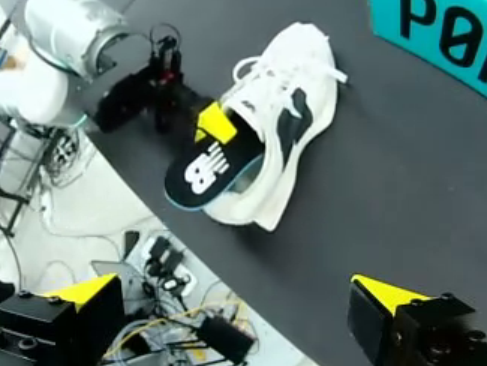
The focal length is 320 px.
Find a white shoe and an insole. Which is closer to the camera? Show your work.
White shoe: at (283, 93), depth ≈ 35.1 cm
Insole: at (207, 168), depth ≈ 31.3 cm
Comparison: 31.3 < 35.1
Closer: insole
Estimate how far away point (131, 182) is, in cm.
51.5
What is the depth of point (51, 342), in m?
0.06
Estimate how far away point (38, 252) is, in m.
1.75
